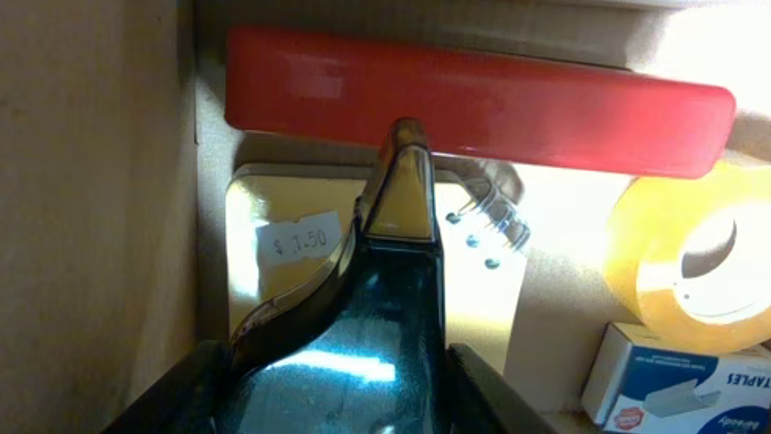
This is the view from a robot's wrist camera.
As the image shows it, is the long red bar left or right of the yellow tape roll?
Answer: left
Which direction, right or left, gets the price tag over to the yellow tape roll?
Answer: right
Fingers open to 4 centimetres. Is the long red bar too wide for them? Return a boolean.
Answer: false
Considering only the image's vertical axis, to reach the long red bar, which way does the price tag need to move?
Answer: up
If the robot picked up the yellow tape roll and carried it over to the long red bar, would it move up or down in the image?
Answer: up
